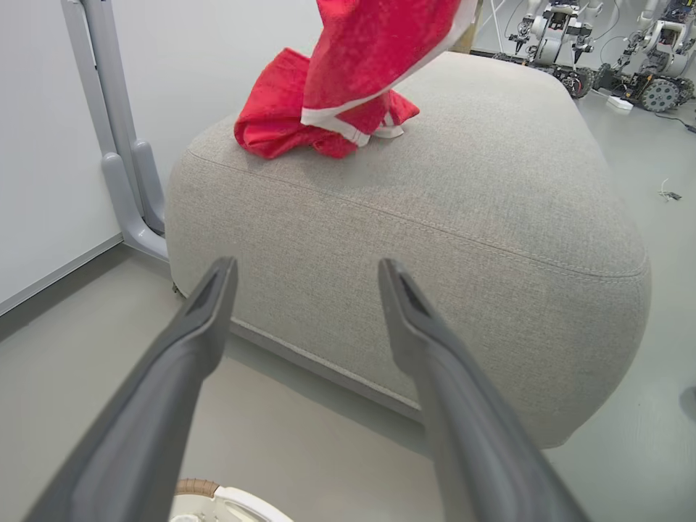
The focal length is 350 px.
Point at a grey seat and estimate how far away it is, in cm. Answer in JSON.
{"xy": [449, 218], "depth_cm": 32.9}
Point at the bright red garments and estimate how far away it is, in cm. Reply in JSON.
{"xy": [333, 95], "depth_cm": 29.9}
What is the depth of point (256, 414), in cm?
50.3
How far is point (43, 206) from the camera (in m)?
0.54
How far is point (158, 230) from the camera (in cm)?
74.5
